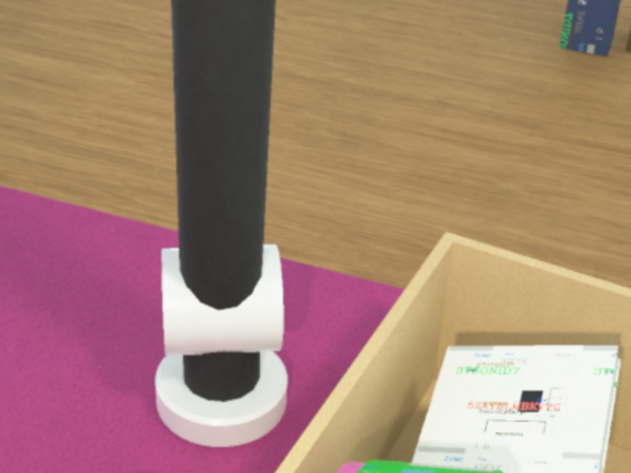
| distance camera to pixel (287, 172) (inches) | 110.9 |
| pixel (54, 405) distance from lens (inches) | 41.3 |
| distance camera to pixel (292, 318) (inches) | 46.0 |
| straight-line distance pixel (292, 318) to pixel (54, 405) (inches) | 10.4 |
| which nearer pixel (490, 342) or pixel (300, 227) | pixel (490, 342) |
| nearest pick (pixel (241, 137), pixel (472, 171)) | pixel (241, 137) |
